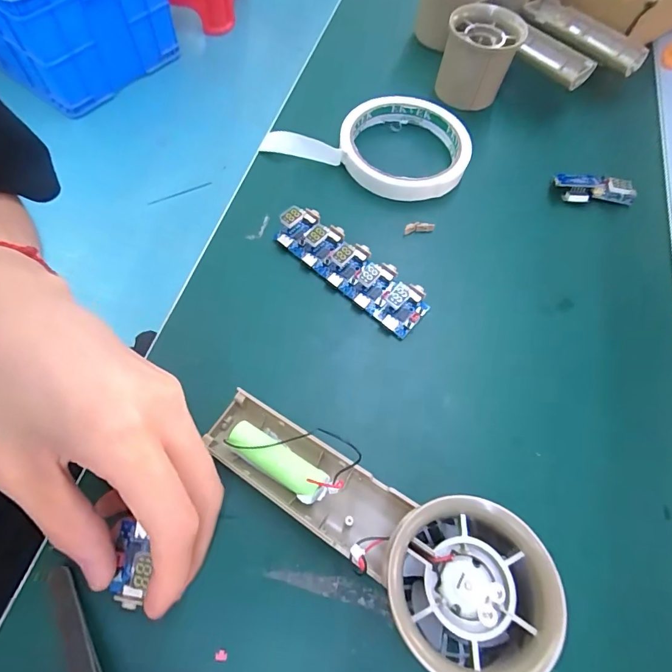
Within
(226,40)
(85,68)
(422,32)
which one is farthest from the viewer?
(226,40)

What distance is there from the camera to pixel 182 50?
1310 mm

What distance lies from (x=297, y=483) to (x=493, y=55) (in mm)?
325

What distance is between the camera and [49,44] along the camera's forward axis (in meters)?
0.956

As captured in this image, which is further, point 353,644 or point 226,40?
point 226,40

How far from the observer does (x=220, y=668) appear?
18.4 centimetres

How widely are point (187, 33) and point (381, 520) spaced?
5.306 ft

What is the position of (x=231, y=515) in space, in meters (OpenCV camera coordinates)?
(-0.052, 0.087, 0.208)

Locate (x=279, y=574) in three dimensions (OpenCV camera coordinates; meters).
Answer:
(-0.027, 0.111, 0.200)

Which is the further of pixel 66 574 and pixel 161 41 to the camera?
pixel 161 41

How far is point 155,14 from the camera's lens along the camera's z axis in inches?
44.76

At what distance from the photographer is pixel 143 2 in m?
1.088

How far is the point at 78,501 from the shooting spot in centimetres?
16.6

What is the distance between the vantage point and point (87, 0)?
0.992 meters

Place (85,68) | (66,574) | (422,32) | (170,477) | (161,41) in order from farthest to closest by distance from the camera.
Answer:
(161,41) → (85,68) → (422,32) → (66,574) → (170,477)

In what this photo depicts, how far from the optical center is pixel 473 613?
6.24 inches

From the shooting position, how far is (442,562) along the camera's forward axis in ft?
0.547

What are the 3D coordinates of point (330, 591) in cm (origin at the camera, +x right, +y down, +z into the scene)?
(-0.3, 11.7, 19.9)

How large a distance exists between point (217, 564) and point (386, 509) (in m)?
0.083

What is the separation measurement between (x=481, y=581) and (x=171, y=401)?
0.137 metres

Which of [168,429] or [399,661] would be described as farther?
[399,661]

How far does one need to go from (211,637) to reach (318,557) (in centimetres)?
5.6

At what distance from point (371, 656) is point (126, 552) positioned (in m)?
0.115
